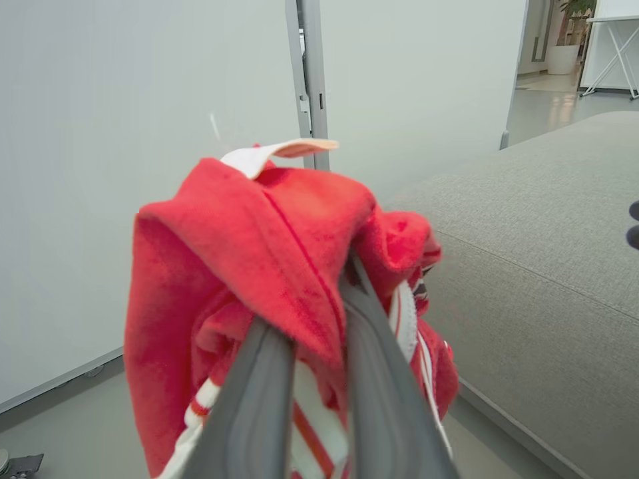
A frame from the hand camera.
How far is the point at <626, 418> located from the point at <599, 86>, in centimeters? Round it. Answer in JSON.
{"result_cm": 393}
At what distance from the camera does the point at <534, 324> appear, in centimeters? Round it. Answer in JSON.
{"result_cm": 39}
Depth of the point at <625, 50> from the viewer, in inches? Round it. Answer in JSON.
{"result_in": 105}
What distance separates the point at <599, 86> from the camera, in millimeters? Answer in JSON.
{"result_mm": 3018}
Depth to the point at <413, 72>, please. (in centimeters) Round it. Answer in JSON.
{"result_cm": 91}
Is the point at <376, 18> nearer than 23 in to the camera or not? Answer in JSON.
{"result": false}
